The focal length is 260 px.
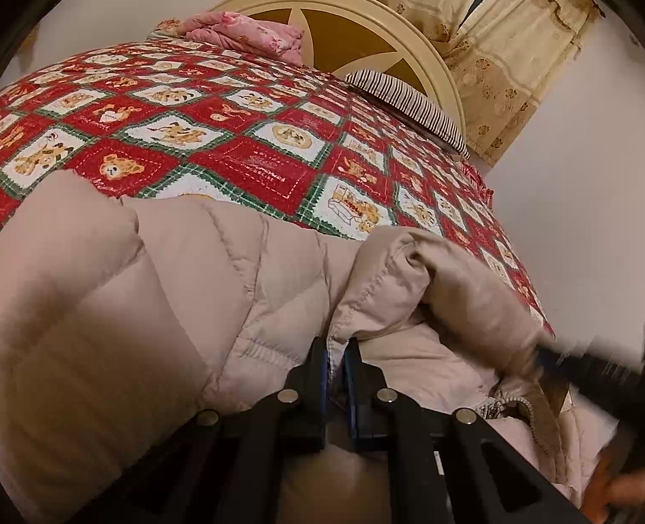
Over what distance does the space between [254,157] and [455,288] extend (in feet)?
0.636

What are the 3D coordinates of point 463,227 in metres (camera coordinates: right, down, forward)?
(0.245, -0.063, 0.401)

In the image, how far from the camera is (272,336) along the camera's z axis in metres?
0.099

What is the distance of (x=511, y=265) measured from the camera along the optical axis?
0.431 meters

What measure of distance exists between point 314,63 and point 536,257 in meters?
1.771

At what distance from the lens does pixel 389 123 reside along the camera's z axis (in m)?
0.791

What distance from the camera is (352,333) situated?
114 mm

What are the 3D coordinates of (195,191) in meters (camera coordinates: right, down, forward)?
(-0.084, -0.048, 0.152)

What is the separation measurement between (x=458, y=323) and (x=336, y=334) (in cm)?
7.6

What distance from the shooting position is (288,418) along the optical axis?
64mm

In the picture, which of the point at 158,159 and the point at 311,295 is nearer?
the point at 311,295

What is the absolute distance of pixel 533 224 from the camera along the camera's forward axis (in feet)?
4.336

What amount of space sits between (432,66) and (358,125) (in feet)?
3.573

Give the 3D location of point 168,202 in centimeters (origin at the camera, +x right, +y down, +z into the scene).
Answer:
(-7.2, -2.8, 10.3)

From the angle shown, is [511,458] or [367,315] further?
[367,315]

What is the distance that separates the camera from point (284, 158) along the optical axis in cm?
23.8

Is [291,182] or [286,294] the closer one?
[286,294]

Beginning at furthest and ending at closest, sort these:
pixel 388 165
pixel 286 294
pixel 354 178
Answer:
pixel 388 165 > pixel 354 178 > pixel 286 294

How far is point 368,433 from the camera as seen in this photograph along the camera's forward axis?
0.059 metres

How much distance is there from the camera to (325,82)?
810mm

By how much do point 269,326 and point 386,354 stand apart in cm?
6.2

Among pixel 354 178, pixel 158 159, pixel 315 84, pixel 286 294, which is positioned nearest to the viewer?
pixel 286 294

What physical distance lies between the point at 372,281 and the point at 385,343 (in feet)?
0.112
